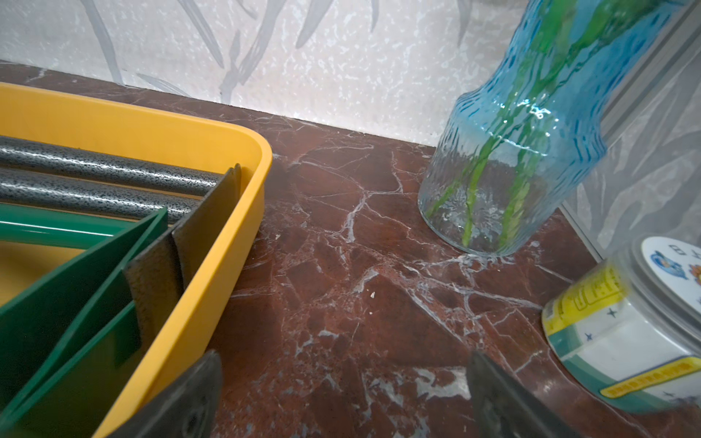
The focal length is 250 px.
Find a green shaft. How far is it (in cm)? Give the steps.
Pixel: (76, 236)
Opposite edges: (62, 246), (66, 212)
Span in pixels = √((66 − 62)² + (246 − 212)²) = 34 px
Physical span ≈ 2.2 cm
Depth = focal length × physical span ÷ span in pixels = 250 × 2.2 ÷ 34 = 16.2 cm
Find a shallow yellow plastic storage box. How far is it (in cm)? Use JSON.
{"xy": [106, 122], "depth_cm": 23.0}
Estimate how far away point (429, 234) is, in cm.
26.9
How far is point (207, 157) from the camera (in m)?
0.240
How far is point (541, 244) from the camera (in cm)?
28.2
